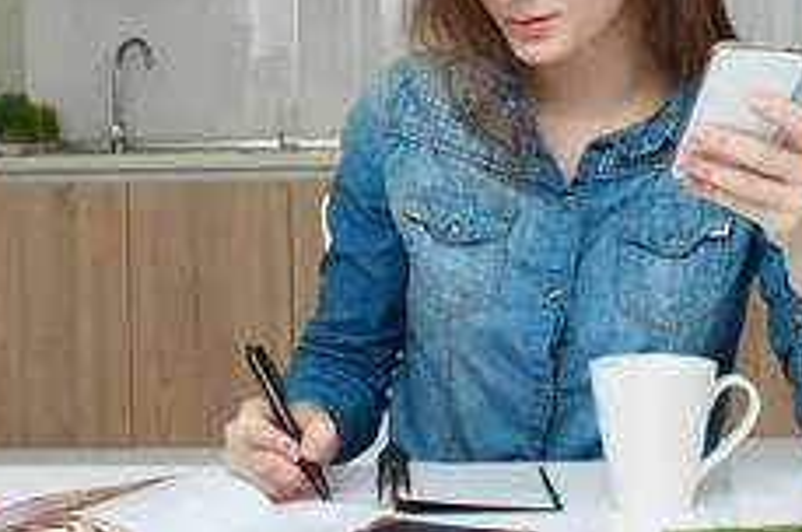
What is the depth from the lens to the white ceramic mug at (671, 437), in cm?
111.4
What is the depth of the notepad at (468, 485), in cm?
120.6
